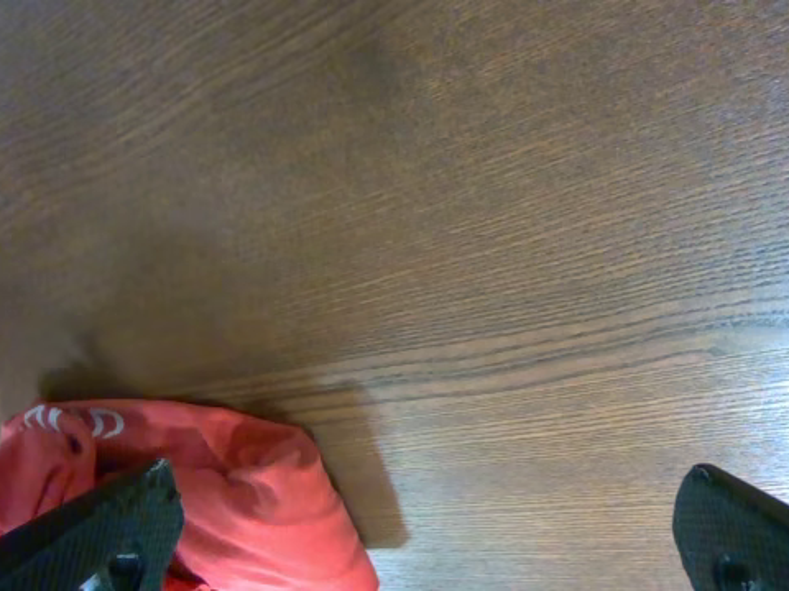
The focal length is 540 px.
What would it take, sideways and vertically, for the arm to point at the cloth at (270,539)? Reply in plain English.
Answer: To line the gripper up with the cloth, it should move 8.3 cm left and 16.2 cm down.
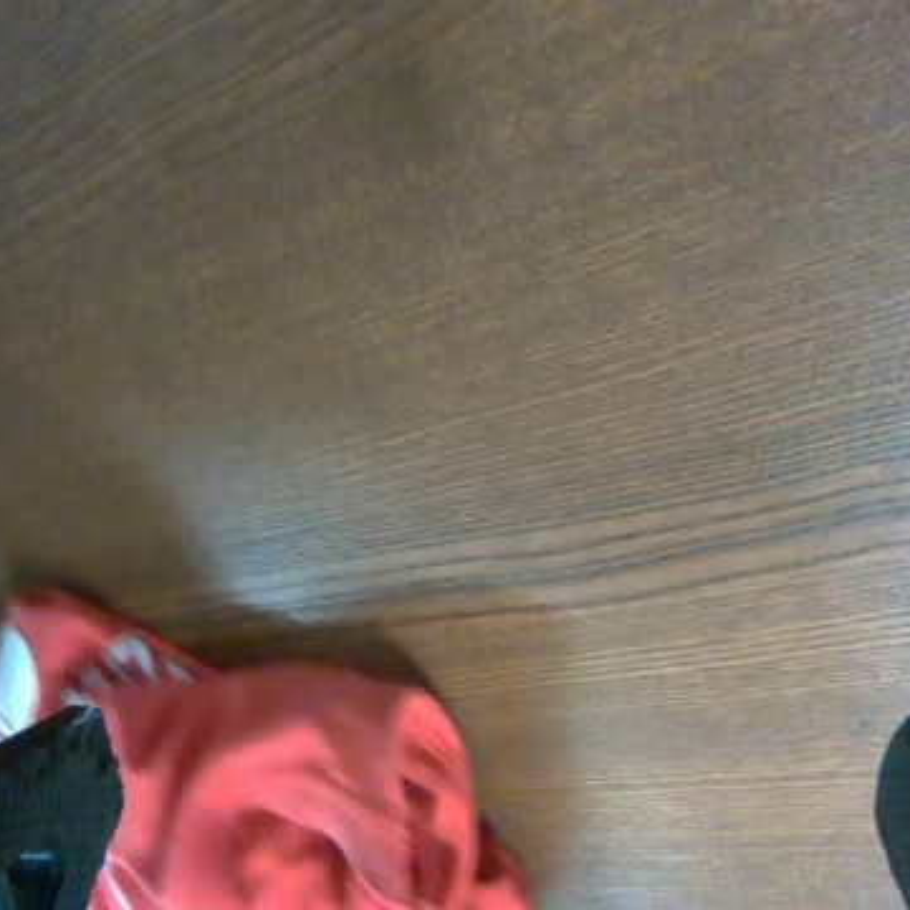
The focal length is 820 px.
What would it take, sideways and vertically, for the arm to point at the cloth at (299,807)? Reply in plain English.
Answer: To line the gripper up with the cloth, it should move 6.8 cm left and 15.2 cm down.
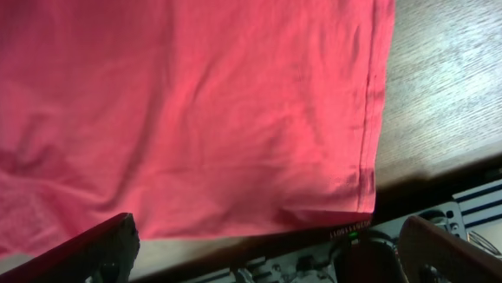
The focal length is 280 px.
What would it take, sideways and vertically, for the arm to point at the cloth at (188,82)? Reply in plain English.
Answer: To line the gripper up with the cloth, it should move 6.7 cm left and 0.7 cm up.
